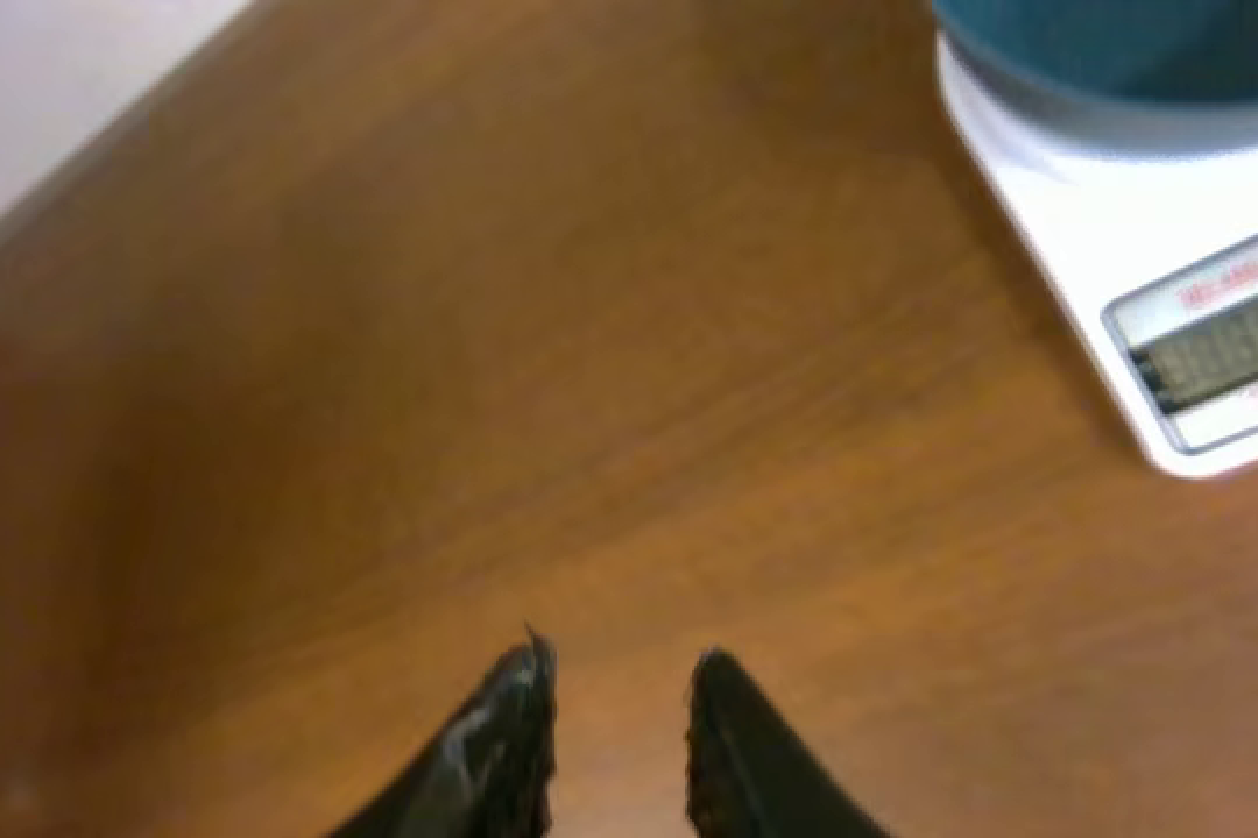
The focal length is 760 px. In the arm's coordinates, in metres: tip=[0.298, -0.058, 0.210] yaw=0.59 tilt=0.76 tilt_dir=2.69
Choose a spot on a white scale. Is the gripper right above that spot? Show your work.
White scale: pixel (1205, 247)
Going straight down, the gripper lands at: (878, 602)
Offset right in the picture ≈ 0.111 m
Offset up in the picture ≈ 0.115 m
Picture right, in the arm's axes = (cos(yaw), sin(yaw)) = (cos(0.59), sin(0.59)) = (0.831, 0.556)
Picture up, in the arm's axes = (-sin(yaw), cos(yaw)) = (-0.556, 0.831)
Move = offset right × picture right + offset up × picture up = 0.111 × (0.831, 0.556) + 0.115 × (-0.556, 0.831) = (0.028, 0.157) m
Goal = tip + move = (0.298, -0.058) + (0.028, 0.157) = (0.326, 0.099) m
Distance to move = √(0.028² + 0.157²) = 0.159 m
Lined up (within 0.02 m)? 0.159 ≥ 0.02, so no
